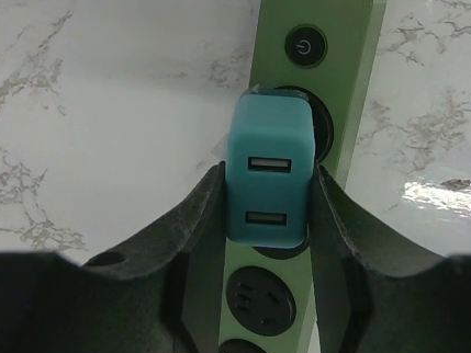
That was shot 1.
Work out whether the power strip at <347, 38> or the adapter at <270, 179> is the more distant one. the power strip
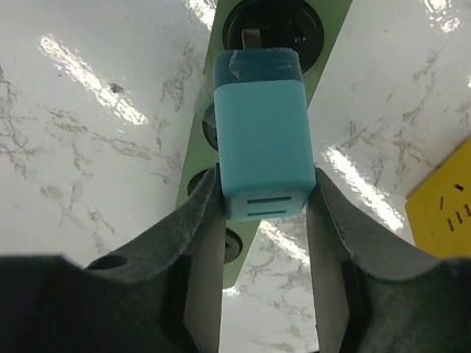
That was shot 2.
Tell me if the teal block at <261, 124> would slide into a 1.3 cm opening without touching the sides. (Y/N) N
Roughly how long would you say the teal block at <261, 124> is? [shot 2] ~5.4 cm
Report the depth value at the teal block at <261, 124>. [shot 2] ~12.4 cm
